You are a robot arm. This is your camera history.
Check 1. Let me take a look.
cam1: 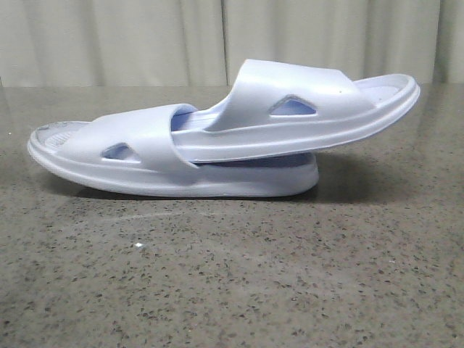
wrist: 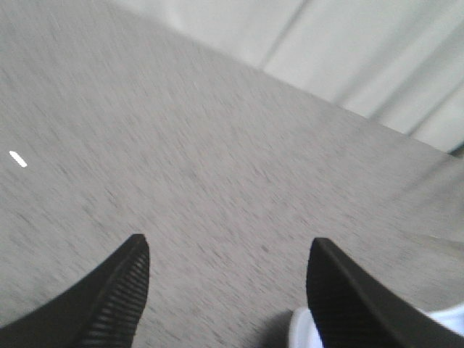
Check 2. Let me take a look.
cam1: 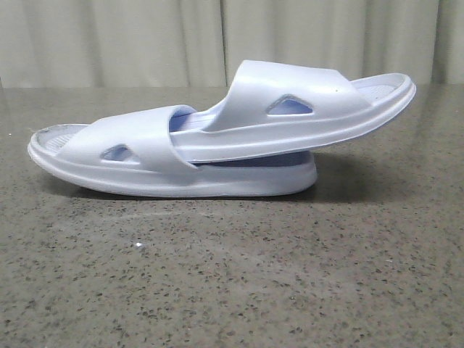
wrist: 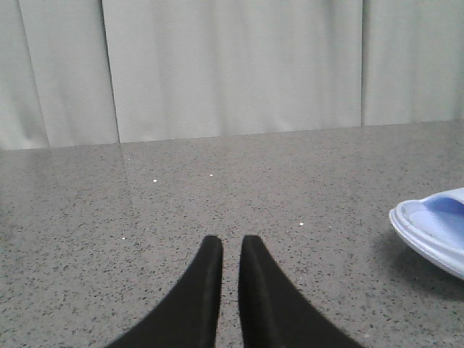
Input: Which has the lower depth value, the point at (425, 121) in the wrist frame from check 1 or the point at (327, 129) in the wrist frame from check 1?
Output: the point at (327, 129) in the wrist frame from check 1
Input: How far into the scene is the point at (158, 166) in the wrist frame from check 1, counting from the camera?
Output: 0.291 m
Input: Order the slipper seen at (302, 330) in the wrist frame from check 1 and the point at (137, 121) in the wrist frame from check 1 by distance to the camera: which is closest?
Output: the slipper seen at (302, 330) in the wrist frame from check 1
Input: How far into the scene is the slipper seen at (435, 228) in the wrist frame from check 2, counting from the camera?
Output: 0.266 m
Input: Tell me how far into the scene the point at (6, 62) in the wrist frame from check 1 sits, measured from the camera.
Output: 0.271 m
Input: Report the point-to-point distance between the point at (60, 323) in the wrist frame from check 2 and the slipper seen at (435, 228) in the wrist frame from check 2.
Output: 0.268 m
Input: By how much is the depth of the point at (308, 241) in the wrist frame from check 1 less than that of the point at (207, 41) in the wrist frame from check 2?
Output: 0.248 m
